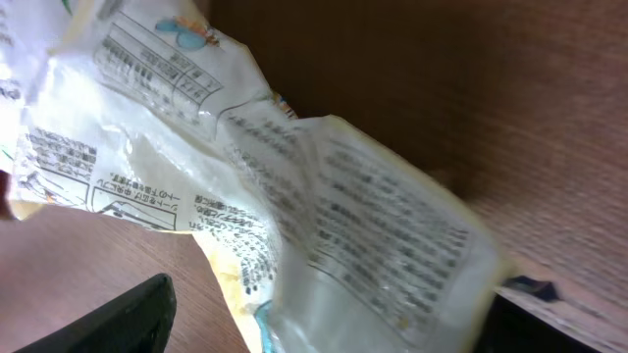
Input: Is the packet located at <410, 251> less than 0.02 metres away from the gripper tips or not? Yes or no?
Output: No
